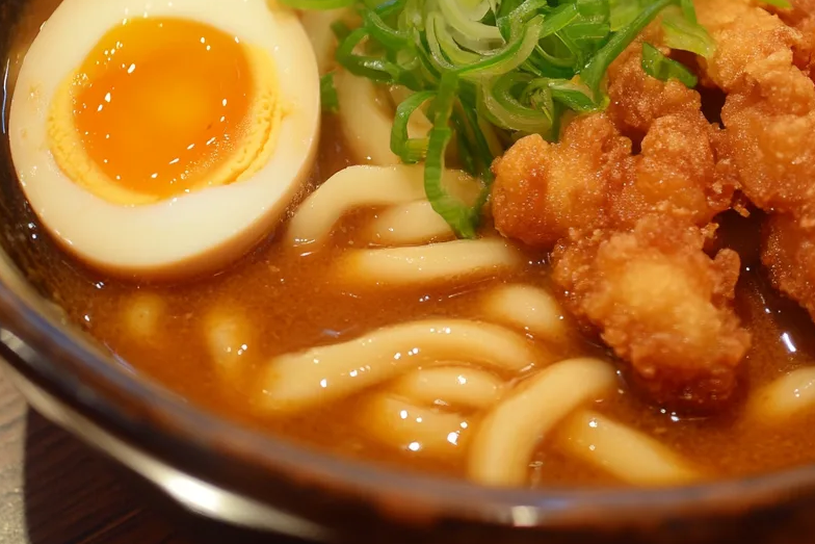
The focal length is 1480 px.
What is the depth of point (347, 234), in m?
0.229
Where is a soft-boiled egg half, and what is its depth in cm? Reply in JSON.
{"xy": [164, 115], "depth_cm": 23.0}
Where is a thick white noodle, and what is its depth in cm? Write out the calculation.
Position in the image: (388, 359)
Opposite edges: (265, 384), (525, 339)
Size in the image = sqrt((525 - 265)^2 + (384 - 339)^2) = 264 px
Actual size ≈ 3.8 cm
Distance = focal length * actual size / size in the image = 1480 * 3.8 / 264 = 21.3 cm
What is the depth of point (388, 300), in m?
0.222
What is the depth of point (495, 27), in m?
0.231
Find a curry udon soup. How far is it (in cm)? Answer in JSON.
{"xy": [544, 135], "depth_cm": 22.8}
